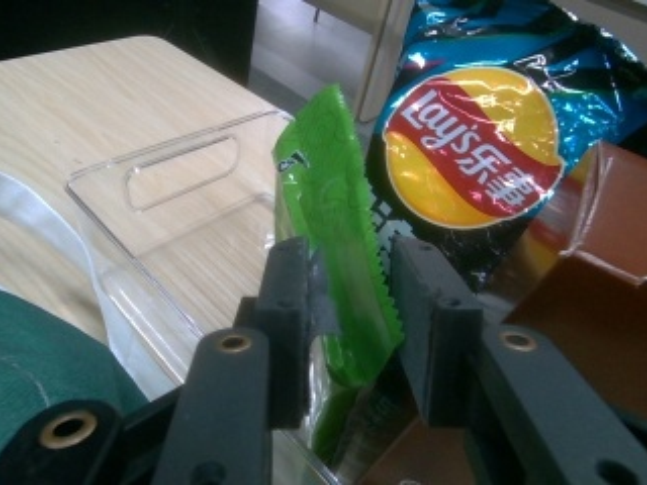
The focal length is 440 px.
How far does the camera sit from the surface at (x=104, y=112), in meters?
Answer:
0.399
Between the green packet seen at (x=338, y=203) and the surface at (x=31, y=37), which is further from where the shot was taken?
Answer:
surface at (x=31, y=37)
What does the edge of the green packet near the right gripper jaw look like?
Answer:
It has a zigzag, saw-toothed edge.
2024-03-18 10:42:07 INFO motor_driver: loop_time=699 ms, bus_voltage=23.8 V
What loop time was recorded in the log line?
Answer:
The recorded loop time was 699 ms.
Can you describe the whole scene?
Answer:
A dark two-jawed gripper is positioned around a green packet, with a shiny Lay's bag behind it and a brown box to the right. A clear plastic container sits on a light wood-look table, and something dark green is at the lower left.
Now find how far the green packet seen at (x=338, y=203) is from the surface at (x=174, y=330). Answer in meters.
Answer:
0.182
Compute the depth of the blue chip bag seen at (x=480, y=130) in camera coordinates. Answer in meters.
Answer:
0.153
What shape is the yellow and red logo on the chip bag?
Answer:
The logo is round.
